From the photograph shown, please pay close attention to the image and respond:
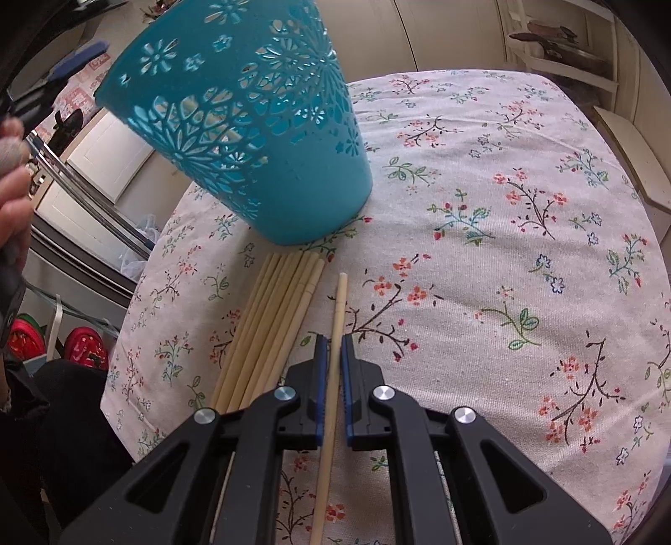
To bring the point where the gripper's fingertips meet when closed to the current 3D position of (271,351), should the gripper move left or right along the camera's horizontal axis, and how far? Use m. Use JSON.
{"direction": "left", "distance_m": 0.038}

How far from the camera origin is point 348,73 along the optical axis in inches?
32.07

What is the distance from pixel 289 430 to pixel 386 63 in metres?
1.130

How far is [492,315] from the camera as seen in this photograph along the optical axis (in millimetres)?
106

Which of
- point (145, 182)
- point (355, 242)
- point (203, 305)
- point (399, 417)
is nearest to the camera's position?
point (399, 417)

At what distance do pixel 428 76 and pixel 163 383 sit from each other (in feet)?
1.379

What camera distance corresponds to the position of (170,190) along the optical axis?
1.018 meters

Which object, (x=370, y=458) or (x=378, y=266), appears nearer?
(x=370, y=458)

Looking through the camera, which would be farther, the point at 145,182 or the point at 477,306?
the point at 145,182

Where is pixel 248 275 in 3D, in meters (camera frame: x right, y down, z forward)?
(-0.063, -0.004, 0.180)

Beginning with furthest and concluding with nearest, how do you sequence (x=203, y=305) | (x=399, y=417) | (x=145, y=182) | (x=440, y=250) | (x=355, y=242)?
(x=145, y=182) → (x=203, y=305) → (x=355, y=242) → (x=440, y=250) → (x=399, y=417)

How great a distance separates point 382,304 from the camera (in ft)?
0.433

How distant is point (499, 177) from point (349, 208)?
4.13 inches

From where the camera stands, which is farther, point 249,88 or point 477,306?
point 477,306

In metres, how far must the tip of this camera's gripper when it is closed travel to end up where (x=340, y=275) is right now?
0.044

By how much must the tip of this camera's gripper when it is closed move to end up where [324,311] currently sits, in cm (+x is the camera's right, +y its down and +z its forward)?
(-0.7, -2.0, 1.3)

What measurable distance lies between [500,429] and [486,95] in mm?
283

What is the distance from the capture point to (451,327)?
111 millimetres

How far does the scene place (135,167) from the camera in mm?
796

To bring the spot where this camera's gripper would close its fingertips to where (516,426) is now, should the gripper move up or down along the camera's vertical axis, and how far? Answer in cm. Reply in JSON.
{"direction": "down", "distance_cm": 2.5}

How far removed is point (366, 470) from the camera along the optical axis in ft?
0.305

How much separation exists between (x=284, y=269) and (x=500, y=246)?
132mm

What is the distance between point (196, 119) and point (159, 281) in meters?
0.210

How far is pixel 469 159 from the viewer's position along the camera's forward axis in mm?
151

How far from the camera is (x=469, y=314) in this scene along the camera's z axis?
0.364ft

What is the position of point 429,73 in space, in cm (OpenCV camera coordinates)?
(11.8, -26.2, 22.9)

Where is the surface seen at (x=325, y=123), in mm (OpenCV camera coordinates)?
(-5, -78, 110)
